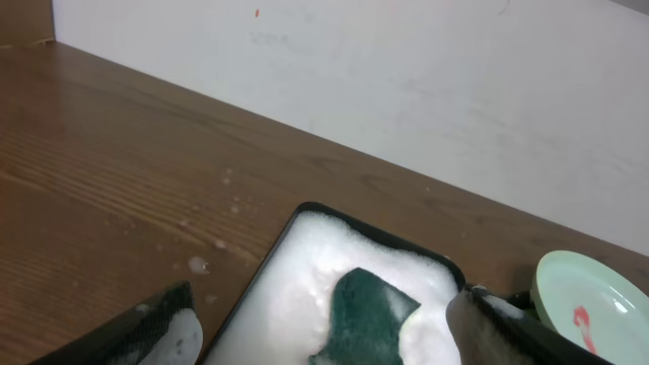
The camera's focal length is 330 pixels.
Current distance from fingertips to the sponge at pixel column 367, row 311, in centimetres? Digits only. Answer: 19.6
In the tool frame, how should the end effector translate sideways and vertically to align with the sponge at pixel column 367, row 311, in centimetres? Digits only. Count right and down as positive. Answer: [3.4, 14.5]
